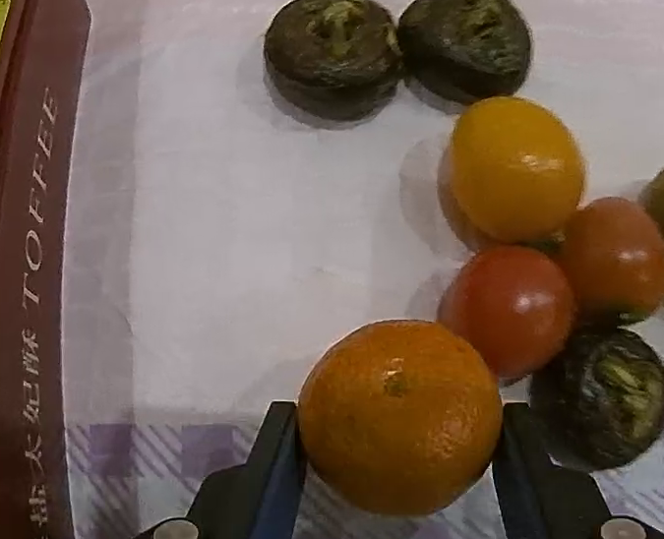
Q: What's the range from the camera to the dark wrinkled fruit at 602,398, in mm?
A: 129mm.
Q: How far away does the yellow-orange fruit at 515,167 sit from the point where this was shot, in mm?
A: 139mm.
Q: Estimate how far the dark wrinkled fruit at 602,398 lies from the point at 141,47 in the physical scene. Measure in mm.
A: 168mm.
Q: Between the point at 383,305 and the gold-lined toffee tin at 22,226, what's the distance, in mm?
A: 91mm.
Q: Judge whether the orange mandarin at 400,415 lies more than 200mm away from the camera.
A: Nope.
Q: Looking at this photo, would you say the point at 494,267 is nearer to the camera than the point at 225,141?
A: Yep.
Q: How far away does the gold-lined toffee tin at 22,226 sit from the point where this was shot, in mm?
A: 126mm.
